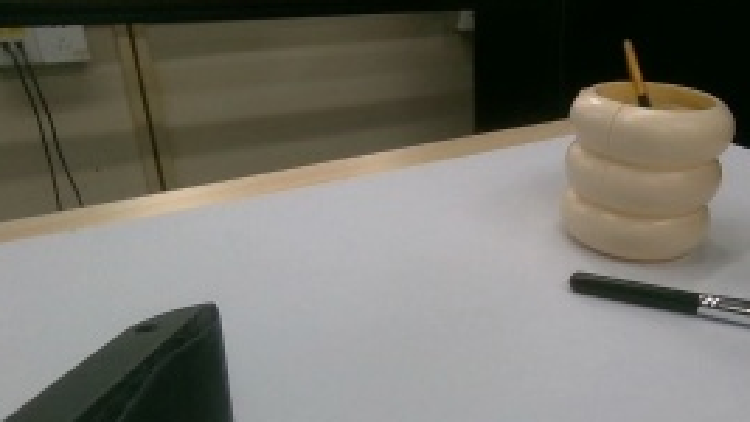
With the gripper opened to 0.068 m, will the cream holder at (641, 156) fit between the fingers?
no
